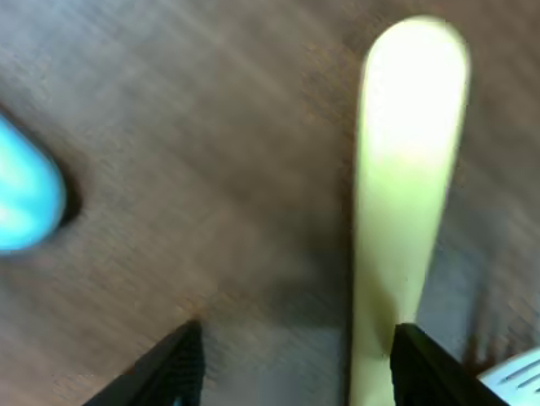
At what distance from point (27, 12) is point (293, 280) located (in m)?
0.076

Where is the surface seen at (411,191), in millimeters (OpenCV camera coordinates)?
(32, -3, 92)

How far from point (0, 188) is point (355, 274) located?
0.074 m

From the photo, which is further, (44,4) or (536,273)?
(536,273)

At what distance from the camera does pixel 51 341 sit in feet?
0.316

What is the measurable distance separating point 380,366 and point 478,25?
0.276ft

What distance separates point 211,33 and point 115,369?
0.077 meters

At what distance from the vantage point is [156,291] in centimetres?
9.6

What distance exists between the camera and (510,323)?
110 millimetres

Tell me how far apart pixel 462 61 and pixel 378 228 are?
1.60 inches

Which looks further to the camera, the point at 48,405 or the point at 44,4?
the point at 48,405

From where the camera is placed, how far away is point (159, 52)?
83 mm

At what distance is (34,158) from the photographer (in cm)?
8.0

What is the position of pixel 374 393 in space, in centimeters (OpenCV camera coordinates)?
(2.7, 4.9, 10.7)

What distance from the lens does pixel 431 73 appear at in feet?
0.281

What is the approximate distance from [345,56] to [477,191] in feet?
0.151

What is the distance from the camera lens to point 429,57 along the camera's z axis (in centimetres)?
8.5

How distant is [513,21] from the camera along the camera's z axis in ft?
0.291

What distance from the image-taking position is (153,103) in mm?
85

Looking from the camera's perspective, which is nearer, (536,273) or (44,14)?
(44,14)

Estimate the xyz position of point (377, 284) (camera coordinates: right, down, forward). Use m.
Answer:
(0.026, 0.019, 0.098)
